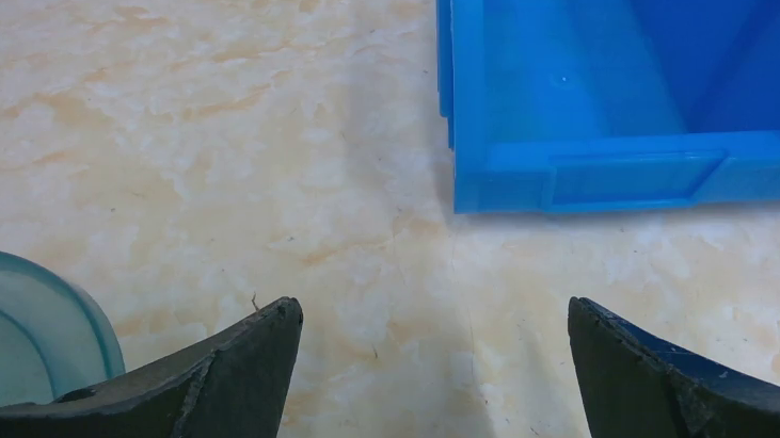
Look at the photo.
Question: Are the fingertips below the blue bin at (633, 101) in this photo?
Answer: yes

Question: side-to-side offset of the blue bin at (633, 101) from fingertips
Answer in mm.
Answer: right: 121

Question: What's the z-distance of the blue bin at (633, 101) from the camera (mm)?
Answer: 276

